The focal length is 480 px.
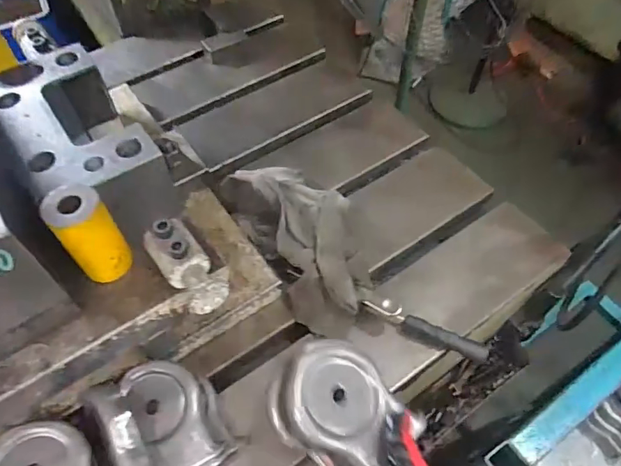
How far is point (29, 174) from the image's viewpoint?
0.478m

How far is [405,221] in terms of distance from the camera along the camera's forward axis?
2.447ft

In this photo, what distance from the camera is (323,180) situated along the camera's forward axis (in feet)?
2.381

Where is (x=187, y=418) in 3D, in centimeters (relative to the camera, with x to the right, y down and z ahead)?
(-12.6, 19.0, 48.3)

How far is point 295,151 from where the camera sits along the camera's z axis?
75.6 cm

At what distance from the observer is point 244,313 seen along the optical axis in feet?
1.941

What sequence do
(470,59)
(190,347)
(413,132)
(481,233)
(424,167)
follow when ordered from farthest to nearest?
(470,59) > (413,132) > (424,167) > (481,233) > (190,347)

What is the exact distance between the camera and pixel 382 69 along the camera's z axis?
2.367 meters

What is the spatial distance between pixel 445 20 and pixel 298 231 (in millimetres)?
2096

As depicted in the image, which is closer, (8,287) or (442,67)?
(8,287)

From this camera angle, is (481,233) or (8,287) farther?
(481,233)

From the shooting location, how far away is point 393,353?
573mm

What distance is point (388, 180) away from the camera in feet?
2.436

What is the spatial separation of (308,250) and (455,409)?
0.430 meters

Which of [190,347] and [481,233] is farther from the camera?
[481,233]

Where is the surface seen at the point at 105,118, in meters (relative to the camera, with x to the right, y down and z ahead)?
(-0.267, -0.149, 0.627)

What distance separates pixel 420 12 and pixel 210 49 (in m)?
0.667

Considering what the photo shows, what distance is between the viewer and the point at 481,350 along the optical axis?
57.1 cm

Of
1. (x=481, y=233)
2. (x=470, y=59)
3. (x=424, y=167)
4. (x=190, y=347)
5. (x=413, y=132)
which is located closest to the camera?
(x=190, y=347)

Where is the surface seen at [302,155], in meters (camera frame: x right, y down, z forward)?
(-0.013, -0.120, 0.747)

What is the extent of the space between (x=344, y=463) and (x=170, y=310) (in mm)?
227

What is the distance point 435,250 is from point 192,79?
522 millimetres

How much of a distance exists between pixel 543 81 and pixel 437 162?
2.150 m
